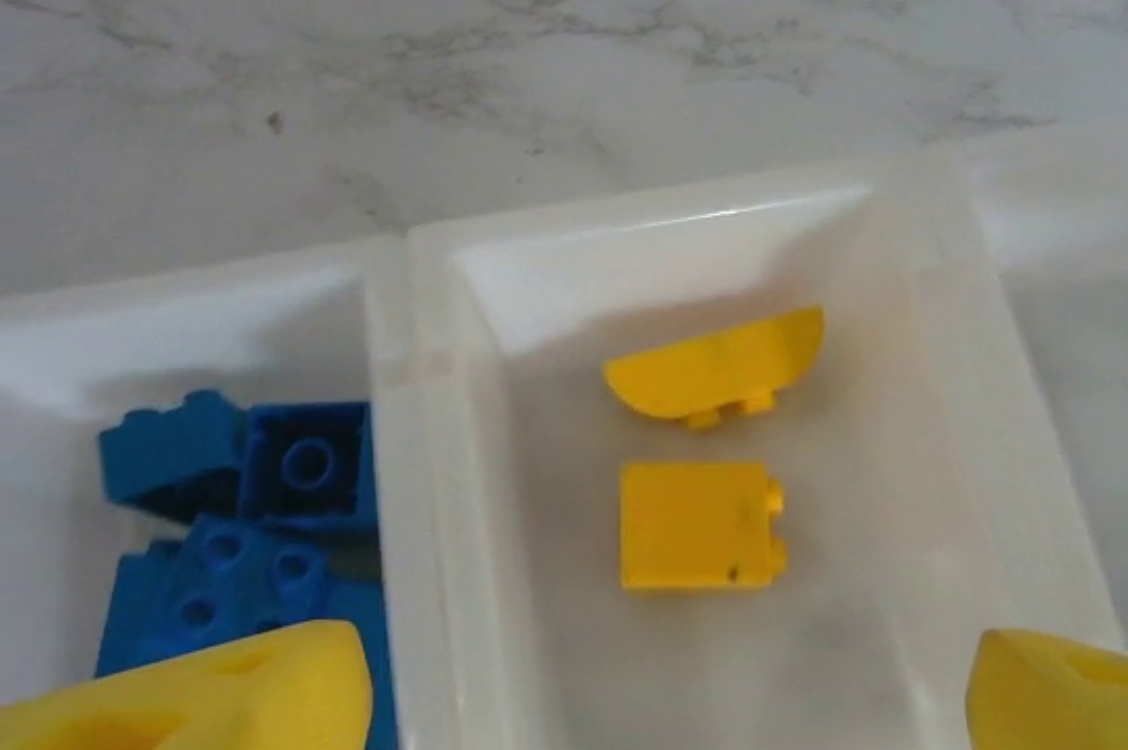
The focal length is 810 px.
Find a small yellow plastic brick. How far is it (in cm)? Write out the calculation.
Location: (693, 516)
Edge pixels: (621, 526), (770, 526)
Size in pixels = 770 - 621 = 149 px
Physical size: about 3.9 cm
Distance from the camera = focal length * physical size / size in pixels = 810 * 3.9 / 149 = 21.2 cm
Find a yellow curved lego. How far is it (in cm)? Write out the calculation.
Location: (679, 382)
Edge pixels: (624, 402), (818, 350)
Size in pixels = sqrt((818 - 624)^2 + (402 - 350)^2) = 201 px
Physical size: about 5.6 cm
Distance from the camera = focal length * physical size / size in pixels = 810 * 5.6 / 201 = 22.6 cm
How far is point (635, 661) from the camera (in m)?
0.23
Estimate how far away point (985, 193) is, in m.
0.20
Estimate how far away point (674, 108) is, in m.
0.29
